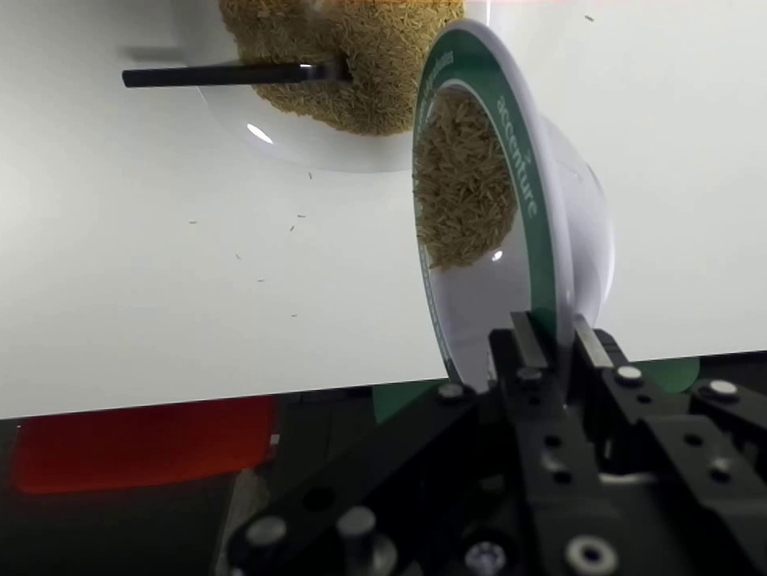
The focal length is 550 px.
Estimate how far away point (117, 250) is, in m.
0.550
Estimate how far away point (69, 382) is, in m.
0.731
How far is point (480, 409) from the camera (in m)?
0.124
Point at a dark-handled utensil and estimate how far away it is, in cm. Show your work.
Location: (239, 74)
Edges: (122, 77), (347, 69)
Size in the image = √((347 − 122)² + (77 − 69)²) = 225 px
Actual size ≈ 14.9 cm
Distance = focal length × actual size / size in the image = 550 × 14.9 / 225 = 36.4 cm
